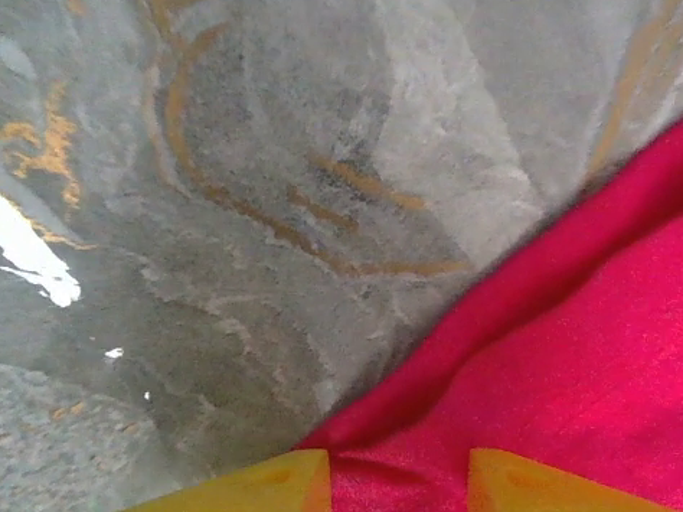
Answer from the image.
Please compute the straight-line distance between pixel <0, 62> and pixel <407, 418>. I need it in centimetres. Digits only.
7.5
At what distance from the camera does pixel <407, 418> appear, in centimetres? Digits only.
9.3
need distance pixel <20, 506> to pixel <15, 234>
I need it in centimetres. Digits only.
4.5
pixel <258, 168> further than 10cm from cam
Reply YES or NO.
NO
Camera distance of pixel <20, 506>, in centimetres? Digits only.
9.2
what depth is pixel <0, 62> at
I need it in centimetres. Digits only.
7.0
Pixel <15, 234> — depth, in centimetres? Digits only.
7.7
